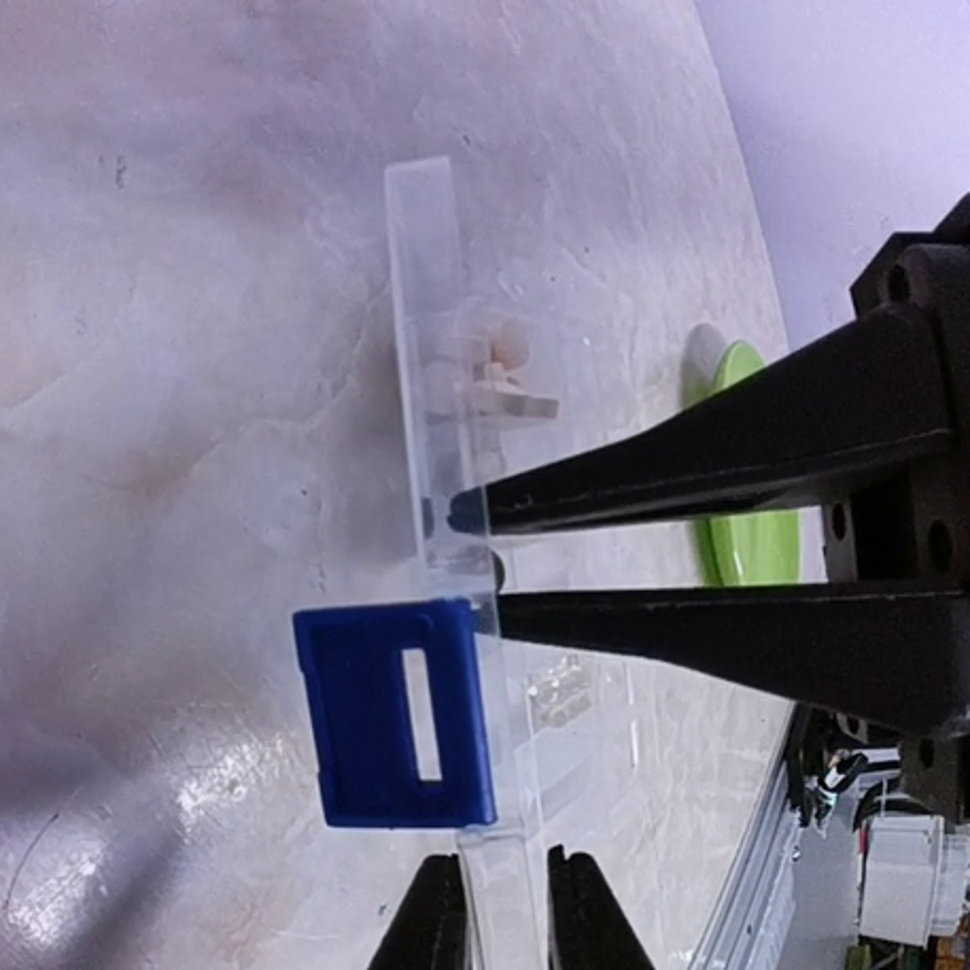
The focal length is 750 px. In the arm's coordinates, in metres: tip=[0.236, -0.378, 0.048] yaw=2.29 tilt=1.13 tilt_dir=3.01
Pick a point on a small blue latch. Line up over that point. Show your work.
Small blue latch: pixel (353, 648)
Where the gripper would land: (300, 839)
Gap right in the image ≈ -0.029 m (measured in the arm's xy plane; from this camera angle, the point appears right of the landing spot)
Gap up in the image ≈ 0.034 m
Image right, in the arm's axes = (cos(yaw), sin(yaw)) = (cos(2.29), sin(2.29)) = (-0.659, 0.752)
Image up, in the arm's axes = (-sin(yaw), cos(yaw)) = (-0.752, -0.659)
Move = gap right * image right + gap up * image up = -0.029 * (-0.659, 0.752) + 0.034 * (-0.752, -0.659) = (-0.006, -0.044) m
Target = tip + move = (0.236, -0.378) + (-0.006, -0.044) = (0.230, -0.422) m
Distance to move = sqrt((-0.006)^2 + (-0.044)^2) = 0.044 m
Lined up already (within 0.02 m)? 0.044 >= 0.02, so no
